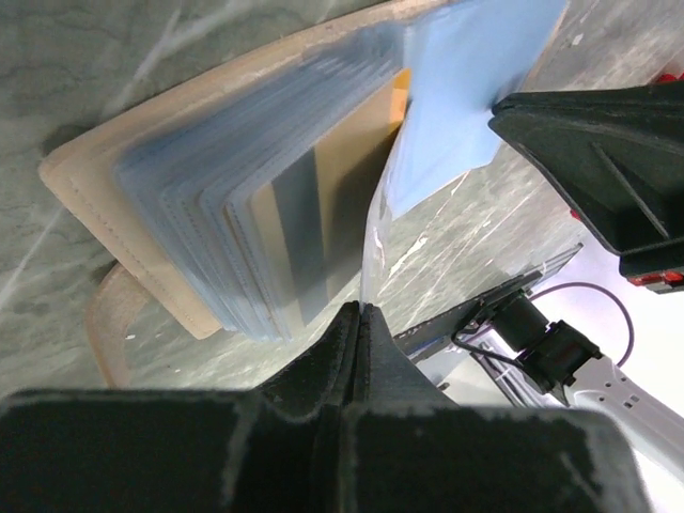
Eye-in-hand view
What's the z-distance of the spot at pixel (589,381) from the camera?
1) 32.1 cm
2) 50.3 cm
2) 50.3 cm

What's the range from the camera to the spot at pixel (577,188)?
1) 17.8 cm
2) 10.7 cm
1) 17.8 cm

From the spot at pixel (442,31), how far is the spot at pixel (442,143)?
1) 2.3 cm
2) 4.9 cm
2) 4.9 cm

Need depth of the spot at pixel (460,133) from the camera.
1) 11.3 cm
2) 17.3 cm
2) 17.3 cm

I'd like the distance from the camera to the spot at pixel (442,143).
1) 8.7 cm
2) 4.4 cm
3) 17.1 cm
3) 17.1 cm

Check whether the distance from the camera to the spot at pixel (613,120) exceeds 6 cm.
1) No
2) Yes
2) Yes

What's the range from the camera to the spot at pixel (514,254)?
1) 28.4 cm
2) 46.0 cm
2) 46.0 cm

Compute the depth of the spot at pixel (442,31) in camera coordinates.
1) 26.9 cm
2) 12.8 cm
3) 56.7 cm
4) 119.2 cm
2) 12.8 cm

